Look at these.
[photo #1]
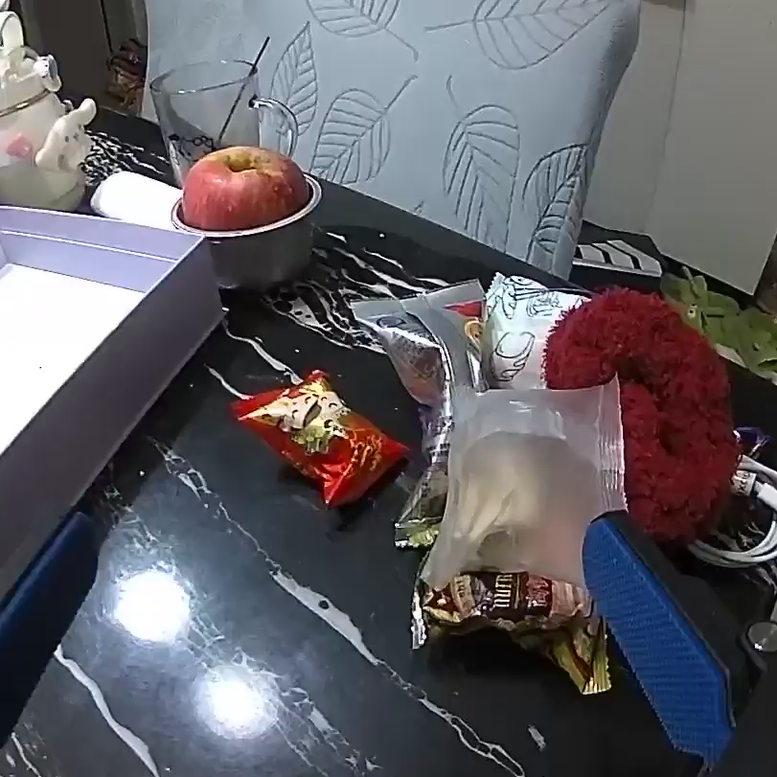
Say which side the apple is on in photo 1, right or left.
Left.
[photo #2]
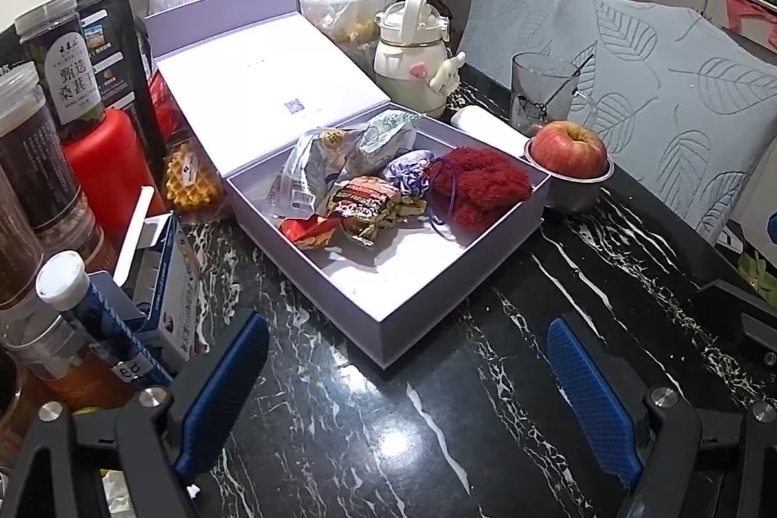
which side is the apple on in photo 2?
Right.
